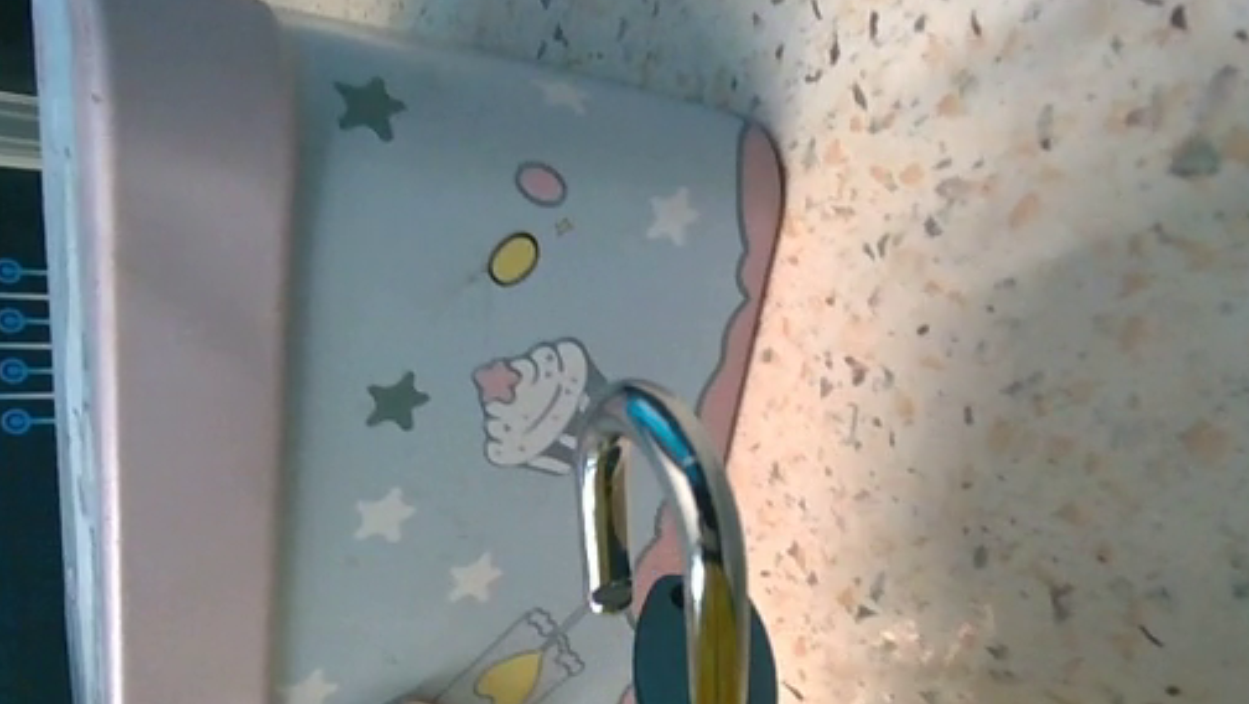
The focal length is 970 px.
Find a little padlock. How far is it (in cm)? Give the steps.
Location: (705, 680)
Opposite edges: (635, 693), (773, 659)
Size in the image = sqrt((773 - 635)^2 + (693 - 659)^2) = 142 px
True size ≈ 1.1 cm
Distance from the camera = focal length * true size / size in the image = 970 * 1.1 / 142 = 7.5 cm
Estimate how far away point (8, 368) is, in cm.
68.2
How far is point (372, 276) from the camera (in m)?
0.094
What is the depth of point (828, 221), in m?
0.116
